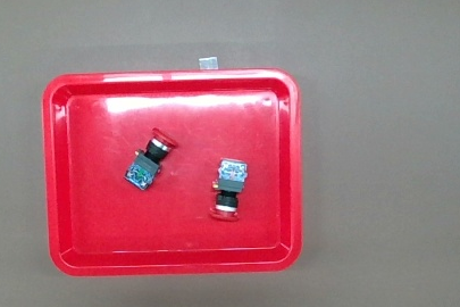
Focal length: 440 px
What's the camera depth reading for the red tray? approximately 23.8 inches
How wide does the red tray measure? approximately 13.1 inches
